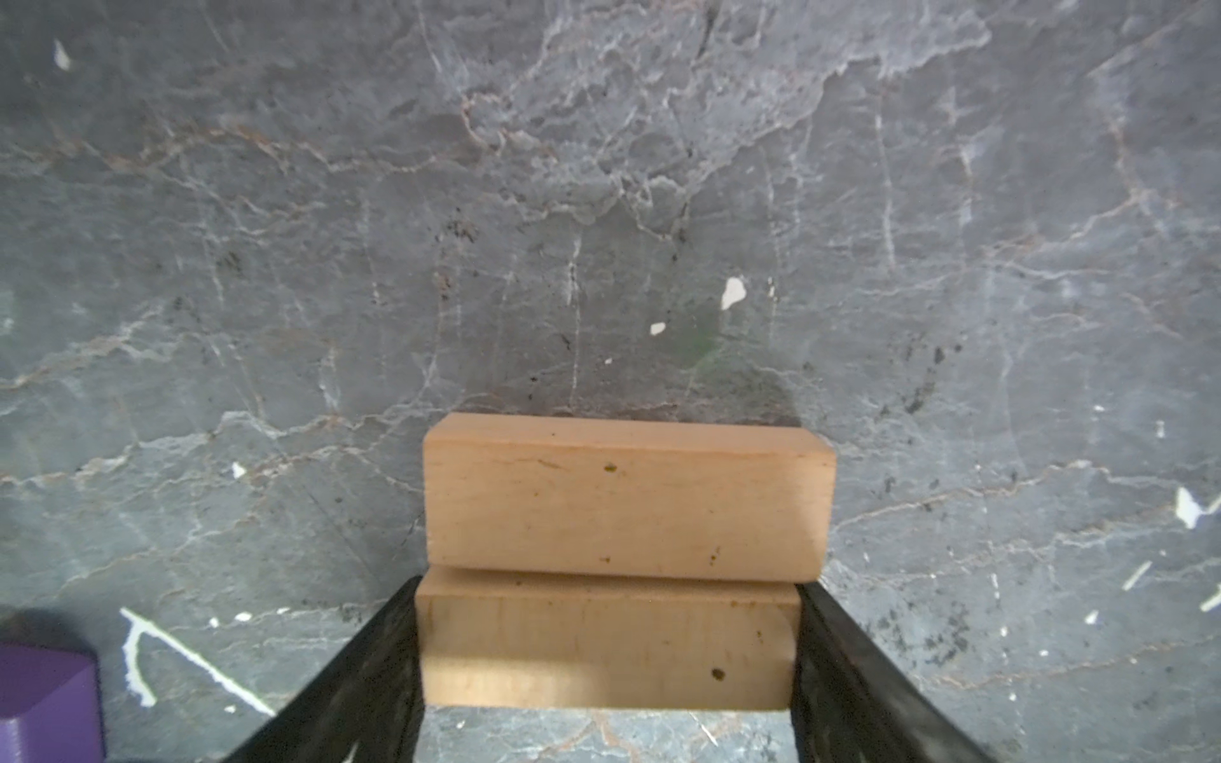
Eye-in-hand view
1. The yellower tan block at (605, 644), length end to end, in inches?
About 2.8 inches.
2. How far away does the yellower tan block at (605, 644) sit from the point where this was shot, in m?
About 0.081 metres.
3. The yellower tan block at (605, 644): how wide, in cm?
About 2.4 centimetres.
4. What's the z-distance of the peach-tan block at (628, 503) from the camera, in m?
About 0.078 metres.
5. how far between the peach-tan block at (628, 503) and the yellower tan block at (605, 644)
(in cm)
About 2.7 centimetres.
